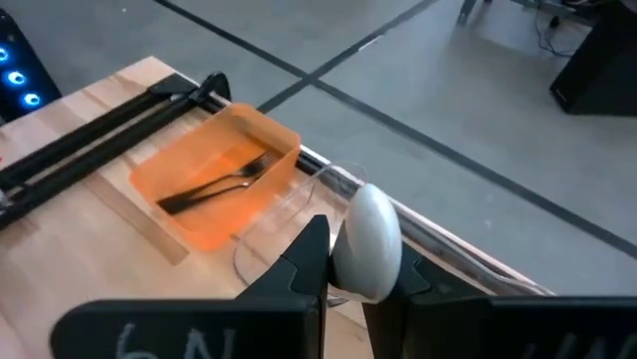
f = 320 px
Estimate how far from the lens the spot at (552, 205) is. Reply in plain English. I'd say 1.50 m.
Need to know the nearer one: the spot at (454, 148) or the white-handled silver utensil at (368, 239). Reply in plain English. The white-handled silver utensil at (368, 239) is in front.
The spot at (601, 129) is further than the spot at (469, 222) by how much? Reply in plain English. It's 0.43 m deeper.
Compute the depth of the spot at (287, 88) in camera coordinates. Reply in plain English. Around 1.93 m.
